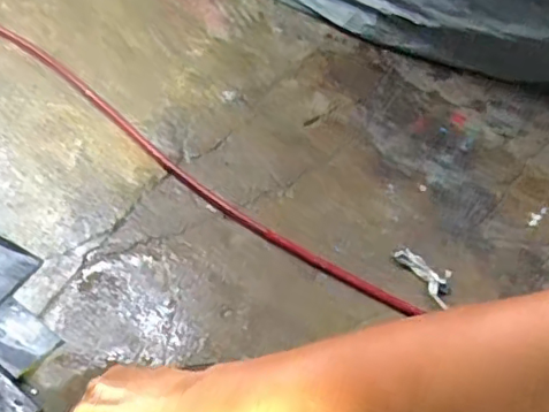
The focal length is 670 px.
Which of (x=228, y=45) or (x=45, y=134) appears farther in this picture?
(x=228, y=45)

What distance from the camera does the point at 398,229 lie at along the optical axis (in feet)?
3.06

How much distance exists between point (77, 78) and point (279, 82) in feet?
1.07

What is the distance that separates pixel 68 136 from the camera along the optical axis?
1.00 metres

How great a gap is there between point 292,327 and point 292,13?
65.3 centimetres

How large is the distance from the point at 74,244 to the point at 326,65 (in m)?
0.53

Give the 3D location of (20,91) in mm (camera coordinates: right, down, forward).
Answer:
(-401, -180, 1048)

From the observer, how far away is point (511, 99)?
44.36 inches

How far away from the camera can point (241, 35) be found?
3.831 feet

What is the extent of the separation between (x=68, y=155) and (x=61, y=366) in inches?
13.33

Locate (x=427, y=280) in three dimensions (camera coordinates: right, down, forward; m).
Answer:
(0.203, 0.099, 0.887)

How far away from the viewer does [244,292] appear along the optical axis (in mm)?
852

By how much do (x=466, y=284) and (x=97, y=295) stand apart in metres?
0.48

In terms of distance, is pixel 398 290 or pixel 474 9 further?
pixel 474 9

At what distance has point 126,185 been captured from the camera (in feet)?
3.12

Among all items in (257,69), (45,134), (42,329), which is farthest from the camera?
(257,69)

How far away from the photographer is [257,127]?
3.330 feet

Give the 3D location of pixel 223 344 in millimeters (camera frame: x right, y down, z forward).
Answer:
(-62, 169, 808)

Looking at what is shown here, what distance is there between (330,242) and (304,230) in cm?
3.9

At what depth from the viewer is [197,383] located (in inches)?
18.08

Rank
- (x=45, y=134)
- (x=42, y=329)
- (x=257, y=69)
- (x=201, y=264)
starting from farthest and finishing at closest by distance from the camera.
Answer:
(x=257, y=69)
(x=45, y=134)
(x=201, y=264)
(x=42, y=329)

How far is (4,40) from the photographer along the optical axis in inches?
44.04

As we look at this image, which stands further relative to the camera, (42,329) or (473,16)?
(473,16)
